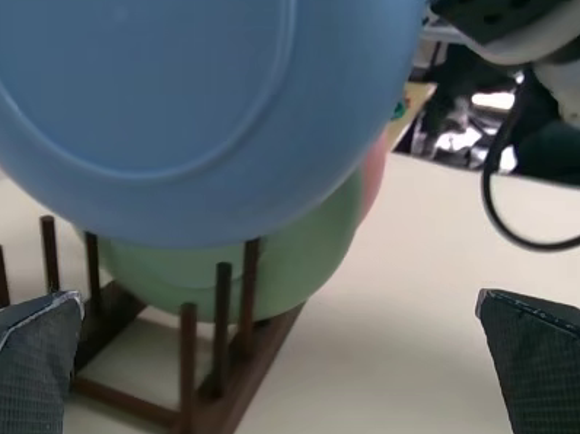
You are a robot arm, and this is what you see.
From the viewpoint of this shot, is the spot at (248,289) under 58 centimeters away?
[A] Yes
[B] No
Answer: A
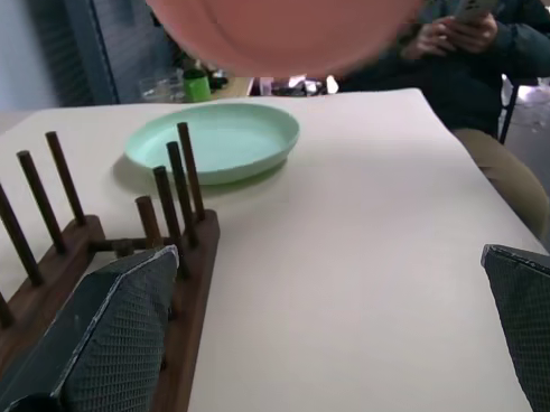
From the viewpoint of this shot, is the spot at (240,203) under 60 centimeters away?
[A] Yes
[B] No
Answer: A
